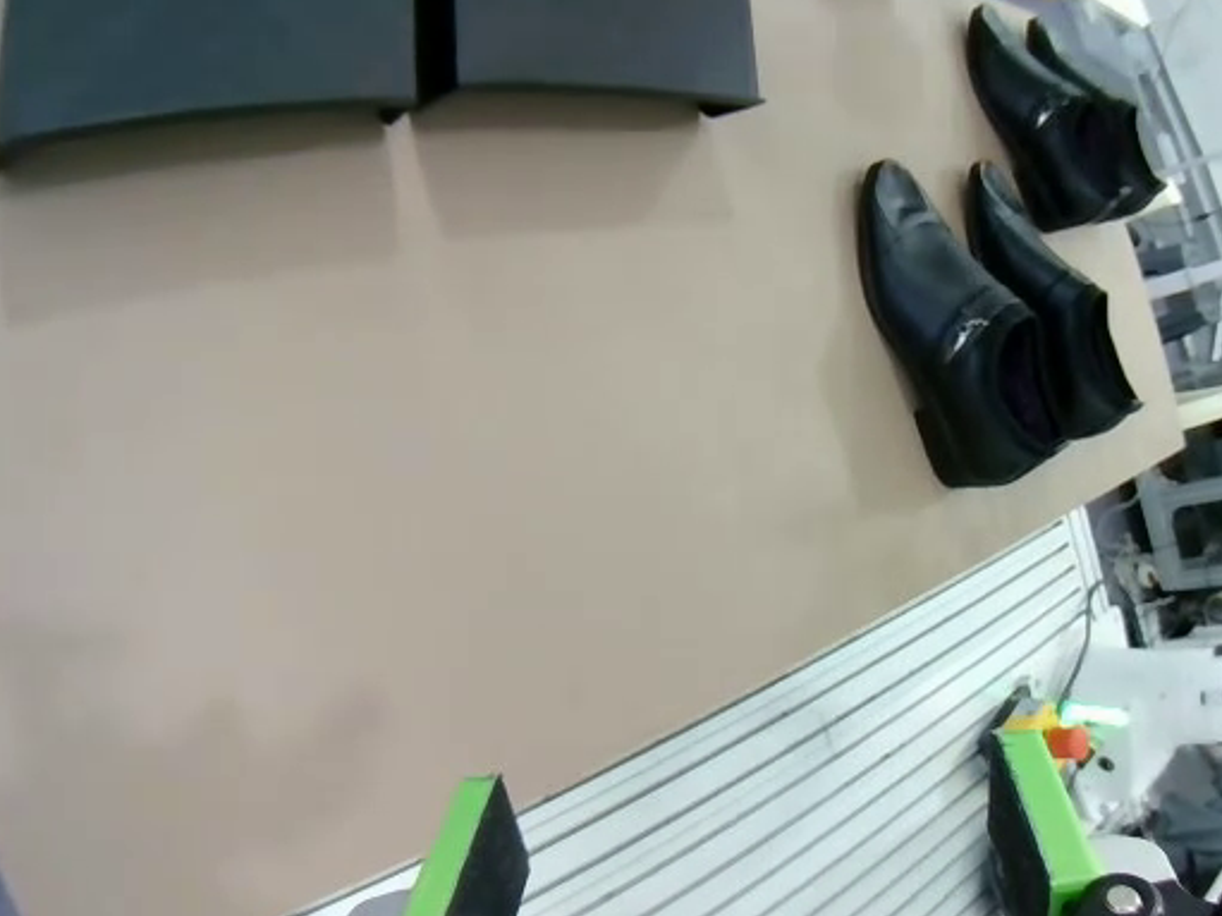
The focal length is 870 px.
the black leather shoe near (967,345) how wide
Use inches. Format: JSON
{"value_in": 4.0}
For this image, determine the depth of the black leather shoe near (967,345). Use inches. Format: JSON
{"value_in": 24.2}
